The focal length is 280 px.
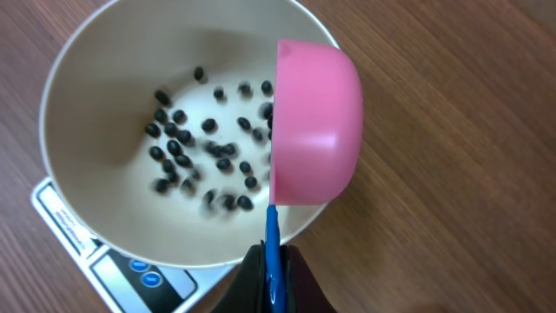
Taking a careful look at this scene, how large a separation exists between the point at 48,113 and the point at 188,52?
0.098 metres

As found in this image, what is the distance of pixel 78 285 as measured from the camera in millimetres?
223

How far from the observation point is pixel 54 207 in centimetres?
21.9

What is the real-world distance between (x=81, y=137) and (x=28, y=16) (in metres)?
0.211

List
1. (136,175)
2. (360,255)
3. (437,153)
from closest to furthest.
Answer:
(136,175)
(360,255)
(437,153)

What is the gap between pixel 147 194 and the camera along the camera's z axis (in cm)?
18.8

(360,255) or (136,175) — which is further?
(360,255)

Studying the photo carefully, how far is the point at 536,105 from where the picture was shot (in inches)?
10.77

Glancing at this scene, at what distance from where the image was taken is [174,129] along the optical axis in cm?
21.2

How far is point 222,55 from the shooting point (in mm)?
212

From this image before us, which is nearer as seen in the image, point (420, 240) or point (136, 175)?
point (136, 175)

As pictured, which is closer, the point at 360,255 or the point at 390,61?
the point at 360,255

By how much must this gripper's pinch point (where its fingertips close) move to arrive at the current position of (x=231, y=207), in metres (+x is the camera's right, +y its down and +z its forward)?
(-0.030, 0.001, 0.104)

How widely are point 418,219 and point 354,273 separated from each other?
74mm

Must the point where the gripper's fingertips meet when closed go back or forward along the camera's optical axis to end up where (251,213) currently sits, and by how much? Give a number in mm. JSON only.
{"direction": "forward", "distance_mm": 101}

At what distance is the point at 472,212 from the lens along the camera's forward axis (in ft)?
0.816

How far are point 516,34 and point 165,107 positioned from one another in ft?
1.162

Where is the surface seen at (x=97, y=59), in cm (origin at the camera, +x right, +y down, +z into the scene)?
(-10.6, -5.8, 16.7)

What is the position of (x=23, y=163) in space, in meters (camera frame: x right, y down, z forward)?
(-0.219, 0.007, 0.242)

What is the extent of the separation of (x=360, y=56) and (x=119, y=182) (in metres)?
0.238

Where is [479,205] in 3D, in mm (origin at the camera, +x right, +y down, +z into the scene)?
(183, 45, 250)

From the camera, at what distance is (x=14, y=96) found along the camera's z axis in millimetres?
255

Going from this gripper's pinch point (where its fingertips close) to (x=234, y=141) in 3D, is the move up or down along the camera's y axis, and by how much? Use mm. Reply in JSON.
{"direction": "up", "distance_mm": 46}

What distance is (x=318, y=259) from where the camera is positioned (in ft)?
0.771

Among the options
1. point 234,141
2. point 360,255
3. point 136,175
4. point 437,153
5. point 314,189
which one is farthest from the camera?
point 437,153

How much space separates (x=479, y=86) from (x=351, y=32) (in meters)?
0.137

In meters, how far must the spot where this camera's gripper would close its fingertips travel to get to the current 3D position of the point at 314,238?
0.152
